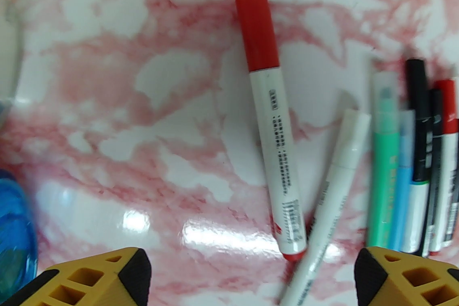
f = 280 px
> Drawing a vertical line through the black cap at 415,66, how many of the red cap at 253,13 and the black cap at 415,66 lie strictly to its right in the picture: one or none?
None
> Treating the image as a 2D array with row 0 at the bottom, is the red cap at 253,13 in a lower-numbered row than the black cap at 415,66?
No
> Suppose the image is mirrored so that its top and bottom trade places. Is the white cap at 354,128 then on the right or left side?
Right
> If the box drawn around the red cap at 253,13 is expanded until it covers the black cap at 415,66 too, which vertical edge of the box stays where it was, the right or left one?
Left
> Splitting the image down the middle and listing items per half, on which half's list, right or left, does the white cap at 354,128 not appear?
Left
